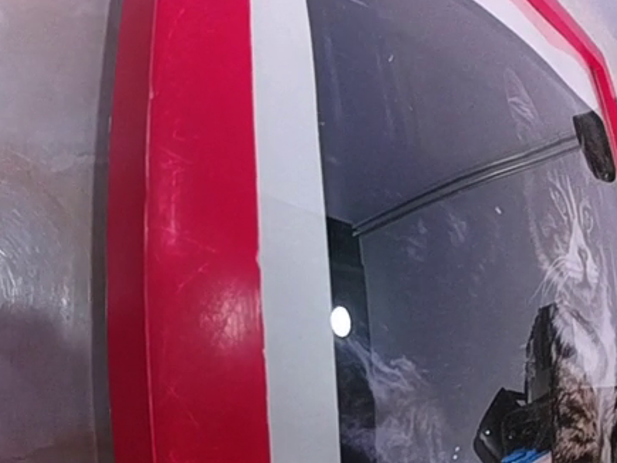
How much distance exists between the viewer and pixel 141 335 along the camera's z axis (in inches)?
3.02

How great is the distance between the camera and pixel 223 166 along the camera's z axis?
9.0 centimetres

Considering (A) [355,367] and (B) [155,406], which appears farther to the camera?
(A) [355,367]

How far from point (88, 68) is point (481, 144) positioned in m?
0.140

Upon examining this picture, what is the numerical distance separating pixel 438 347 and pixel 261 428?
0.077 meters

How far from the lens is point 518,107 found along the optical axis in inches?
8.37

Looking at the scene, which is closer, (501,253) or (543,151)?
(501,253)

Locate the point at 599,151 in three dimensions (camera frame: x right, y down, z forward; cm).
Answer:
(18.1, -5.3, 27.5)

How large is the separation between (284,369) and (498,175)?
0.122 metres

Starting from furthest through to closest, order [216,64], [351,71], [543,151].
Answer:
[543,151], [351,71], [216,64]

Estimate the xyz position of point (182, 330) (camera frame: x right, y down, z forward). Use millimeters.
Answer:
(-20, 16, 79)

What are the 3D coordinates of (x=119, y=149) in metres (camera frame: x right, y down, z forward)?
(-0.037, -0.017, 0.094)

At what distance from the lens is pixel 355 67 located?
0.148m

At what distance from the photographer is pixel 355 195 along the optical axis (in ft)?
0.441

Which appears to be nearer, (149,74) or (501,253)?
(149,74)

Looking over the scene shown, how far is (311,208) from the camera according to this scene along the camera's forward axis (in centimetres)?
12.4

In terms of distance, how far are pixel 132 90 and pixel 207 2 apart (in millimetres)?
25

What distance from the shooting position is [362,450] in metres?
0.116

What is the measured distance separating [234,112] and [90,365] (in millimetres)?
59

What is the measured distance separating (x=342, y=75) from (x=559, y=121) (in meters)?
0.159

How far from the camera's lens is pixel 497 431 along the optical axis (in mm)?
153

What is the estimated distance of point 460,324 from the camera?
151mm

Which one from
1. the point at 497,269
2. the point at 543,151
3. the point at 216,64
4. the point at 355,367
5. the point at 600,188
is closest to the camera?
the point at 216,64
